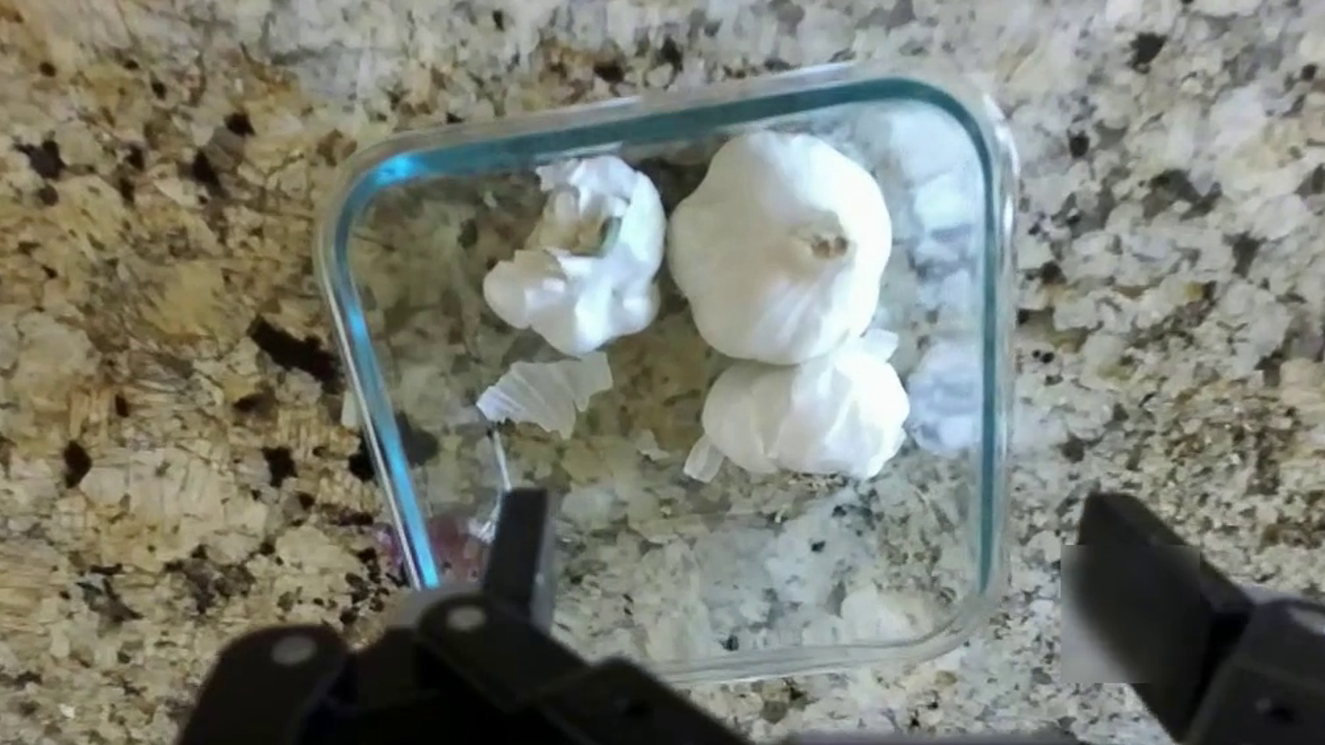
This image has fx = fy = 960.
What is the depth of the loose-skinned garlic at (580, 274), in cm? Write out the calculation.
True span ≈ 5.1 cm
Edge pixels: (547, 343), (632, 169)
Apparent span = sqrt((632 - 547)^2 + (343 - 169)^2) = 194 px
Distance = focal length * true span / apparent span = 960 * 5.1 / 194 = 25.2 cm
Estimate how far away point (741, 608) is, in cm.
34.8
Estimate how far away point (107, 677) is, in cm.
36.4
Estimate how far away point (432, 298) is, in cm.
29.5
